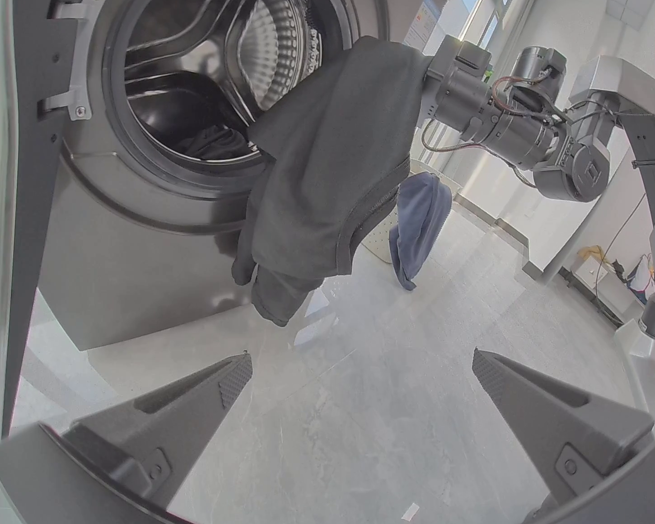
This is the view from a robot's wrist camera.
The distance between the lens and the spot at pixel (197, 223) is 32.8cm.
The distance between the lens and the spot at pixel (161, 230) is 28.6cm.
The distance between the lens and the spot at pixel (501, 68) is 130.0cm.
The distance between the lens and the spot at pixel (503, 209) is 197.1cm.
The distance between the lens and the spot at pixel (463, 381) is 50.8cm.
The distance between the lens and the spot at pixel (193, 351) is 39.3cm.
